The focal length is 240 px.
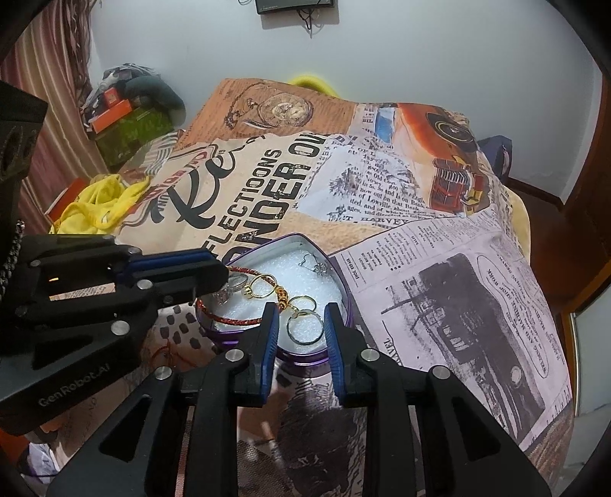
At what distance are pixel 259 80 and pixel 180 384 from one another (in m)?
0.72

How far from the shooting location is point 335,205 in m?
0.24

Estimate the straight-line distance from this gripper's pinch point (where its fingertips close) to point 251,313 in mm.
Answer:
35

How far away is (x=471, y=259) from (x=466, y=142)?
1.511ft

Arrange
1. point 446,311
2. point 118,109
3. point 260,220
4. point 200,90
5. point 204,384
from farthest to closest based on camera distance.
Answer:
point 200,90, point 118,109, point 260,220, point 446,311, point 204,384

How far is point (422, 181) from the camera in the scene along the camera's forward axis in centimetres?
27.7

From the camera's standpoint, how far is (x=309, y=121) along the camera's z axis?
470 mm

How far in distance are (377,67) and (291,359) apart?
1.38m

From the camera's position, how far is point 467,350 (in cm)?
12.2

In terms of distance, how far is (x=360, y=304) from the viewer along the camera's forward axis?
16.7 cm

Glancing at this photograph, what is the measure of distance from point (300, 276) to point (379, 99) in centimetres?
132.7

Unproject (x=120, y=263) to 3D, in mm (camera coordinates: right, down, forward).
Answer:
(-93, 6, 98)

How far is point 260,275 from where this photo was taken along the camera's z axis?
172 mm

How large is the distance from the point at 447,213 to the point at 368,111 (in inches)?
19.26

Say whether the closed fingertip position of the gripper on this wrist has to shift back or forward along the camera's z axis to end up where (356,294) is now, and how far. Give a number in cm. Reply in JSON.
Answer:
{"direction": "forward", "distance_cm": 4.4}

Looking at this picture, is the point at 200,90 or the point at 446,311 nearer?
the point at 446,311

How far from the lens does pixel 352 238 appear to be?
21.2 cm

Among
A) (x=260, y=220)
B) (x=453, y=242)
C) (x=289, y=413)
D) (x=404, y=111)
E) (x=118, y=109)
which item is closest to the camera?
(x=289, y=413)

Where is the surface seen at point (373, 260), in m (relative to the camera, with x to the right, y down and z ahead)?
(0.064, 0.006, 0.192)

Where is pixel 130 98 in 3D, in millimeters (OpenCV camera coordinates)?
(-1060, -979, 967)

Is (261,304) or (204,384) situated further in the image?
(261,304)

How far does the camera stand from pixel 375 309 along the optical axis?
162mm

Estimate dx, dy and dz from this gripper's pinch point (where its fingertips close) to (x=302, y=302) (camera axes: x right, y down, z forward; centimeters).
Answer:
(0.2, -0.4, 2.3)

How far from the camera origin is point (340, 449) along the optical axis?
0.320 feet

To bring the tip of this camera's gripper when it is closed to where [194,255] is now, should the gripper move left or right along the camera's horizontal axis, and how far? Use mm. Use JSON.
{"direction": "left", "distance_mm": 58}

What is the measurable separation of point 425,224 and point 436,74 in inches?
49.78

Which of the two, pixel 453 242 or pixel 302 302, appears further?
pixel 453 242
